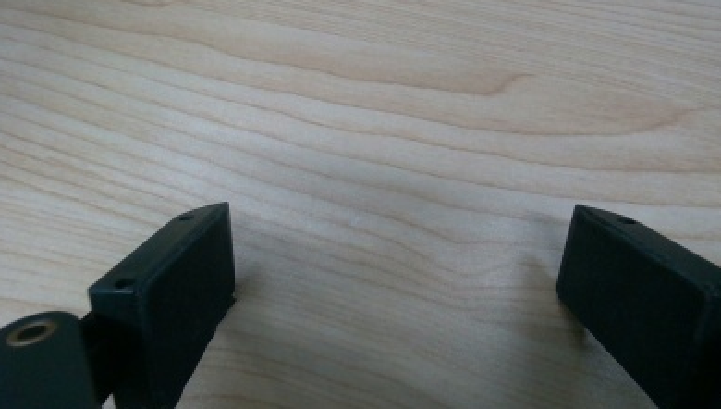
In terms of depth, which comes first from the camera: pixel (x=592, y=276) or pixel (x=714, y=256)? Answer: pixel (x=592, y=276)
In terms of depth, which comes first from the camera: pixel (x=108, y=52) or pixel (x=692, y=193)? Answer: pixel (x=692, y=193)
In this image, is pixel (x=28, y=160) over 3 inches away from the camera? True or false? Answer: true
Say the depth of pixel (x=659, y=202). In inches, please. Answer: 4.4
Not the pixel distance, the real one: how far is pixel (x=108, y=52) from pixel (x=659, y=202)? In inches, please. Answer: 7.2
